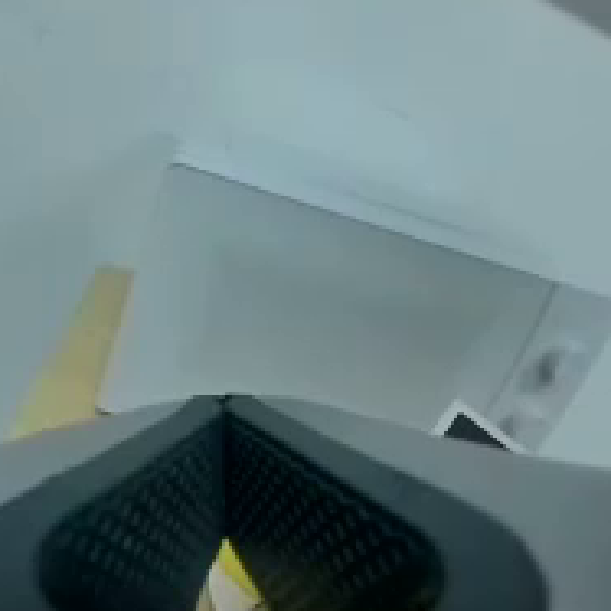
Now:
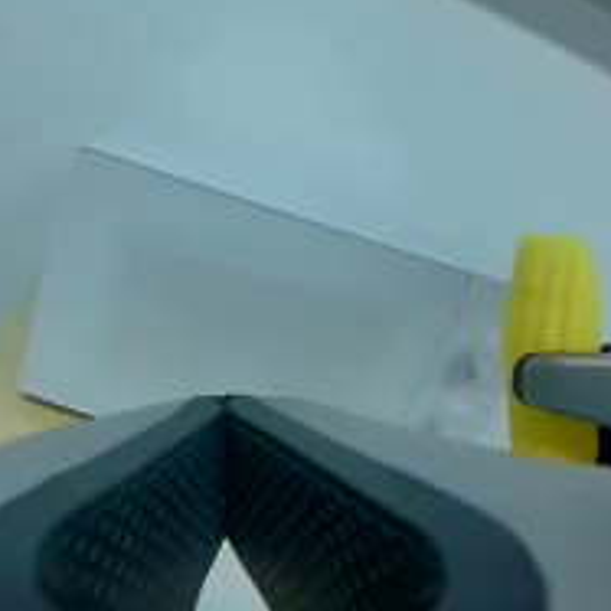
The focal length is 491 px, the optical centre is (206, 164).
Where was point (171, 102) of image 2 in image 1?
[227, 96]
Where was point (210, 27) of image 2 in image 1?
[268, 18]
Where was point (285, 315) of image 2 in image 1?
[376, 327]
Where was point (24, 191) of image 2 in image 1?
[74, 188]
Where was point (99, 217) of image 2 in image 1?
[191, 235]
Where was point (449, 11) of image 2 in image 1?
[508, 1]
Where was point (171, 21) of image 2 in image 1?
[227, 11]
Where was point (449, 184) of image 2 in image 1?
[504, 177]
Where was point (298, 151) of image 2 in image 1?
[357, 145]
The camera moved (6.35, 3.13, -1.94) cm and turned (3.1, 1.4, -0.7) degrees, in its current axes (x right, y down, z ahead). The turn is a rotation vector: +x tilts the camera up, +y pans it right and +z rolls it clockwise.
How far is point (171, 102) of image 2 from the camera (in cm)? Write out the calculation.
In image 1: (227, 96)
Lens distortion: small
With the camera's turn undone = (227, 96) rotated by (-3.1, -1.4, 0.7) degrees = (216, 123)
Disparity in x = 216 - 171 = 45 px
Pixels from centre = 216 - 206 = 10 px
Depth = (focal length * move right - pixels from centre * move ahead) / disparity = (491 * 6.35 - 10 * (-1.94)) / 45 = (3117.85 - (-19.4)) / 45 = 3137.25 / 45 = 69.7 cm
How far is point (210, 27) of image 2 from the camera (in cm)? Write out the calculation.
In image 1: (268, 18)
Lens distortion: small
With the camera's turn undone = (268, 18) rotated by (-3.1, -1.4, 0.7) degrees = (257, 48)
Disparity in x = 257 - 210 = 47 px
Pixels from centre = 257 - 206 = 51 px
Depth = (focal length * move right - pixels from centre * move ahead) / disparity = (491 * 6.35 - 51 * (-1.94)) / 47 = (3117.85 - (-98.94)) / 47 = 3216.79 / 47 = 68.4 cm
